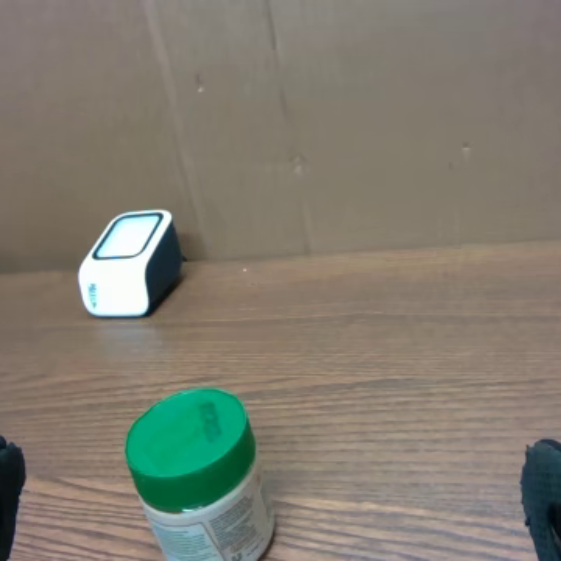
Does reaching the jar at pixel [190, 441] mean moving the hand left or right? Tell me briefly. Left!
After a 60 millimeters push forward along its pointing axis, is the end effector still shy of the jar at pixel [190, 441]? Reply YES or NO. YES.
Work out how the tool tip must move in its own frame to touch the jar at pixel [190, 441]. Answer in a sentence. You'd move 47 millimeters left, 111 millimeters down and 127 millimeters forward.
